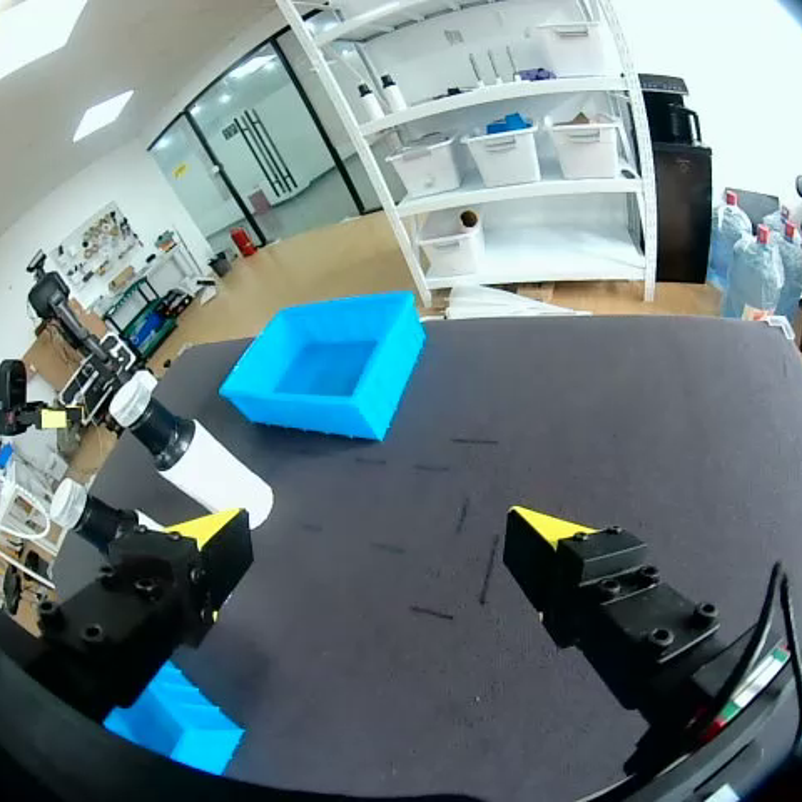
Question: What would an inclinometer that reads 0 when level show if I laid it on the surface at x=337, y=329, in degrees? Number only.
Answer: 85

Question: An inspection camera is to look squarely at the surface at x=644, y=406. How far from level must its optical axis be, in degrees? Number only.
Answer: 90

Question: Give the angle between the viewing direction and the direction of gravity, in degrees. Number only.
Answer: 45

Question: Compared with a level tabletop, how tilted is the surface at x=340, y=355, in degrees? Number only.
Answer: 2

